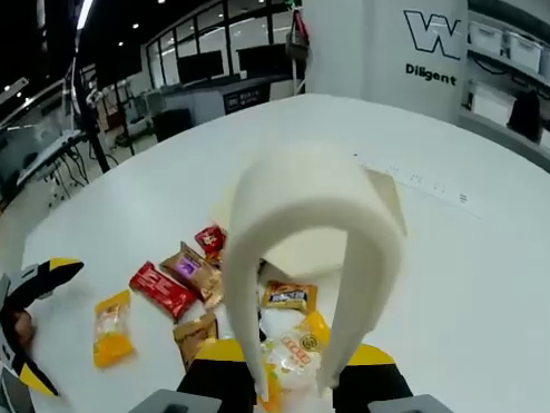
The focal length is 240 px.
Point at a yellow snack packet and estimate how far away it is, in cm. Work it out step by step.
Location: (291, 295)
Edge pixels: (265, 291), (315, 300)
Size in the image = sqrt((315 - 265)^2 + (300 - 291)^2) = 51 px
Physical size: about 4.3 cm
Distance from the camera = focal length * physical size / size in the image = 240 * 4.3 / 51 = 20.2 cm
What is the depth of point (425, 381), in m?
0.132
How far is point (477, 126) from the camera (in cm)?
140.3
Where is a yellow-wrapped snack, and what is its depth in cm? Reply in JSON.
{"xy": [113, 345], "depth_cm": 14.4}
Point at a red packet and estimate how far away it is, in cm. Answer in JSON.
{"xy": [155, 284], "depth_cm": 19.2}
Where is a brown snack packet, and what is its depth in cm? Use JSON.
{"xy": [189, 336], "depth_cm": 15.9}
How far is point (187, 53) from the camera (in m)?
3.462
